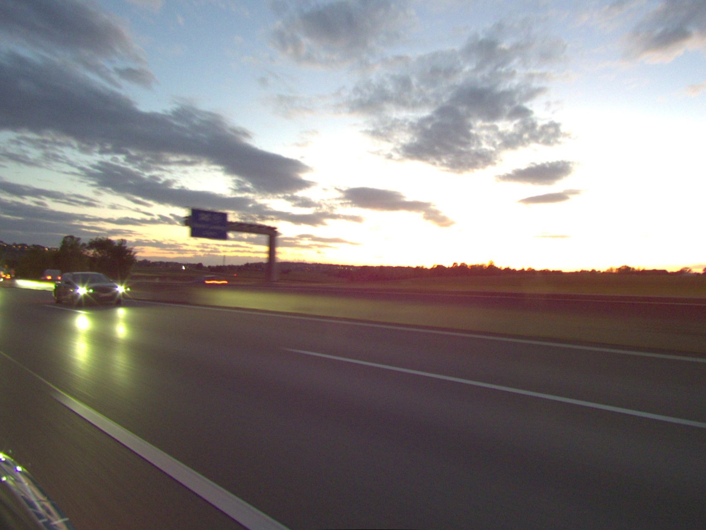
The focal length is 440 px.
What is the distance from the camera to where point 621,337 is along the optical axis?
26.7 ft

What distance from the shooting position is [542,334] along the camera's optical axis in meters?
9.12

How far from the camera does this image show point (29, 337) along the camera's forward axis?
34.5 feet

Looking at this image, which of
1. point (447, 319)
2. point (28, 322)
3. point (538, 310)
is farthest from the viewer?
point (28, 322)

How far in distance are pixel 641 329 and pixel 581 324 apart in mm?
1059

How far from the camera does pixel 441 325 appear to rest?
10871mm

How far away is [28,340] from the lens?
33.1 feet

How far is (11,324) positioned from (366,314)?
10.4 m

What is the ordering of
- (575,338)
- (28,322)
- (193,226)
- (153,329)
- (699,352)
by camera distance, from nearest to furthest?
(699,352)
(575,338)
(153,329)
(28,322)
(193,226)

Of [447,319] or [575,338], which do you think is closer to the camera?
[575,338]

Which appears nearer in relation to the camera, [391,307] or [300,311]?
[391,307]

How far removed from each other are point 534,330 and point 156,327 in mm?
9515

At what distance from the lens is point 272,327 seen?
11.5 m

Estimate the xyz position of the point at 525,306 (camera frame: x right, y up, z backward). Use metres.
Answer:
(3.83, -0.90, -9.63)

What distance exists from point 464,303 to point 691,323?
14.8ft

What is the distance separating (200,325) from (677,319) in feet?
36.7

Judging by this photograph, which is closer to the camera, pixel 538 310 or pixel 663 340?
pixel 663 340

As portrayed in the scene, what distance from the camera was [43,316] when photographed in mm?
15782

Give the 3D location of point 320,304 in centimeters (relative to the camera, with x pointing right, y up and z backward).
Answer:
(-103, -123, -1426)

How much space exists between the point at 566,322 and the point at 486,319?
1.78 metres

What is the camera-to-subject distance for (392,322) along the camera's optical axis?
11955mm

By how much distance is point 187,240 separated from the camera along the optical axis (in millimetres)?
44549

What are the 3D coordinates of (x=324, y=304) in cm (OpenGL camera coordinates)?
(-88, -121, -1412)
